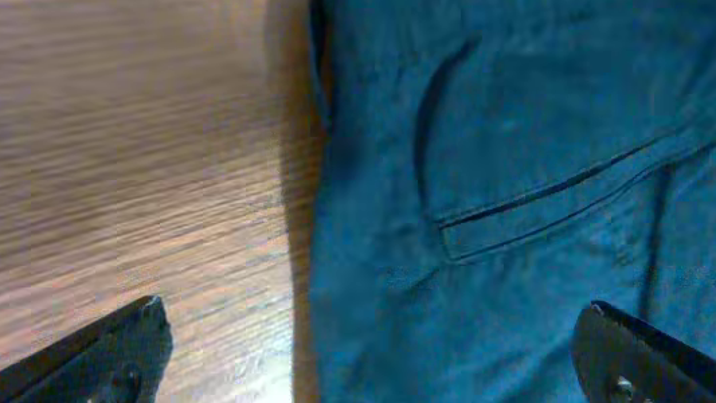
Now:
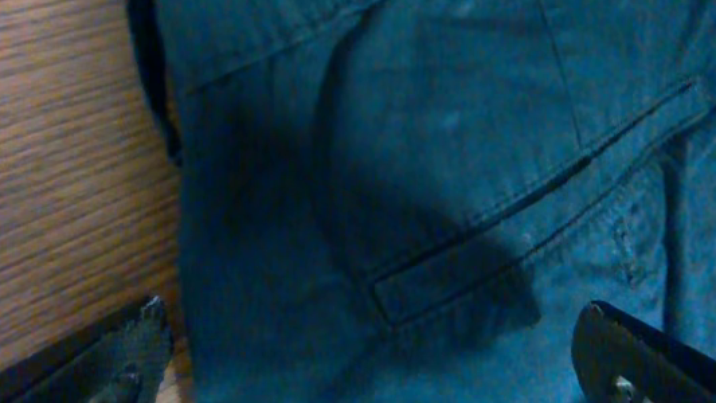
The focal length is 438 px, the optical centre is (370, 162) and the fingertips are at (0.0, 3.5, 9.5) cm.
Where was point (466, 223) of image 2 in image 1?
[511, 197]
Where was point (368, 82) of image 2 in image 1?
[460, 91]
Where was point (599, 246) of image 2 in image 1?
[599, 232]
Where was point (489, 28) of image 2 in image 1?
[544, 66]
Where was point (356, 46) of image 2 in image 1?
[456, 66]
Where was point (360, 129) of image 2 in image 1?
[450, 122]
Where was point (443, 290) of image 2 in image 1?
[489, 241]
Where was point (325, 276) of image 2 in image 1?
[411, 218]
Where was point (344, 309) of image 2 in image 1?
[419, 243]
